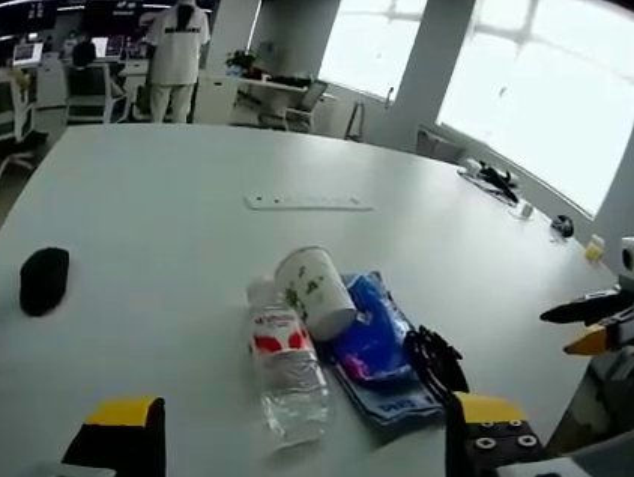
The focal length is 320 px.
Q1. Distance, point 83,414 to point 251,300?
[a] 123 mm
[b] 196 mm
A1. b

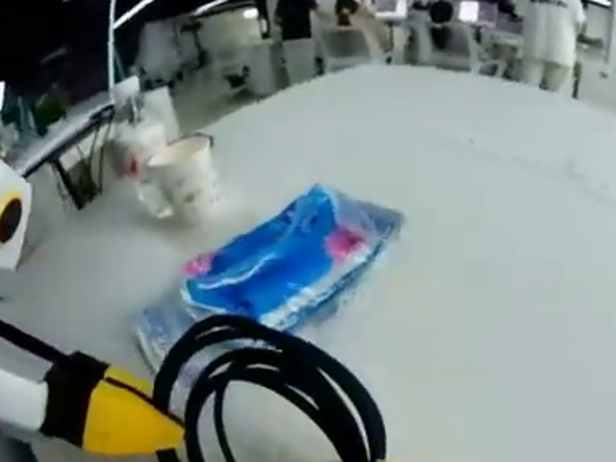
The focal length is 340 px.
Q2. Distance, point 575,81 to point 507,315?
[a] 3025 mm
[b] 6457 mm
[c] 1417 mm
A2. a

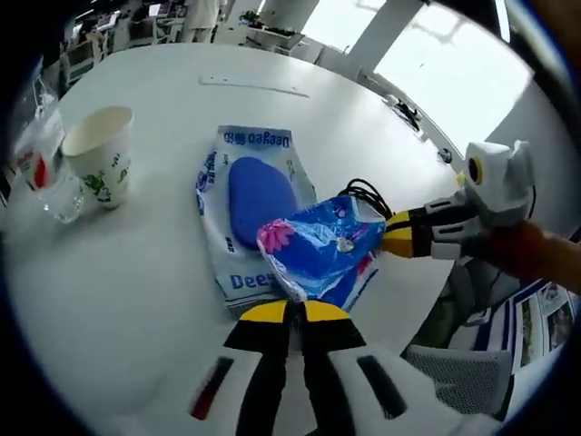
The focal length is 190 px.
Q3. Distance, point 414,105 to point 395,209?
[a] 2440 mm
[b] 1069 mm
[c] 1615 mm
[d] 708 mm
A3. a

